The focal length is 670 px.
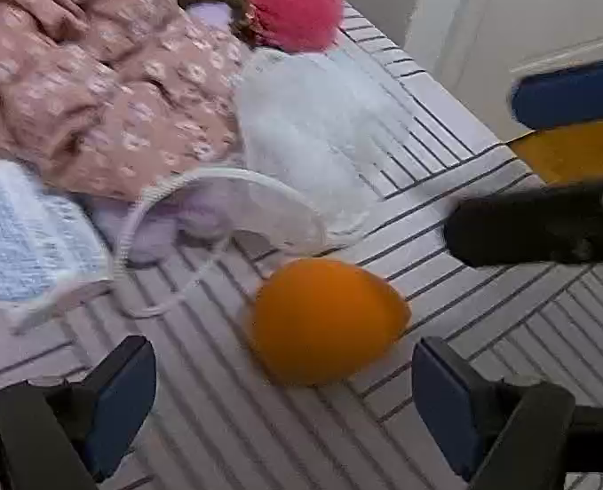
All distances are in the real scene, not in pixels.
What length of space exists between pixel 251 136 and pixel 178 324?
6.6cm

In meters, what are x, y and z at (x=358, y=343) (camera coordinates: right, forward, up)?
(0.017, 0.197, -0.030)

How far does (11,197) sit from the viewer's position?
0.208 metres

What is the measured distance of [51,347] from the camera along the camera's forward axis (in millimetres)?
202

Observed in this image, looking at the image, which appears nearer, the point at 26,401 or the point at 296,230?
the point at 26,401

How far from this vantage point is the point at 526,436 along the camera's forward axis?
0.286 feet

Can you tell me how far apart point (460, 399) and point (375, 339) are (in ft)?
0.287

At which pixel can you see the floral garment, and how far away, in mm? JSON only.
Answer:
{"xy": [102, 66], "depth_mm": 191}

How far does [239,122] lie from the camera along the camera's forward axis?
208 mm

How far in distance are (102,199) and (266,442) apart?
0.310 ft

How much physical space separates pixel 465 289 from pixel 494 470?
17.3 cm

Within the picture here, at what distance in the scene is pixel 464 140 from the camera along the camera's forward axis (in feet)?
0.987

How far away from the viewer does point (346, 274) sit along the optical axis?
0.656ft

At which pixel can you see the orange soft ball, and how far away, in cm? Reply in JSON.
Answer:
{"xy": [324, 319], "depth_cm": 19.4}

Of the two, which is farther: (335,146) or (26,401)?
(335,146)

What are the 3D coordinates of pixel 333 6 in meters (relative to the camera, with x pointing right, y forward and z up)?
(0.016, 0.304, 0.114)

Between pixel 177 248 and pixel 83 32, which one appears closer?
pixel 83 32

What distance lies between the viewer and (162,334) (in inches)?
8.38

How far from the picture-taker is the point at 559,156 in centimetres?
130.0
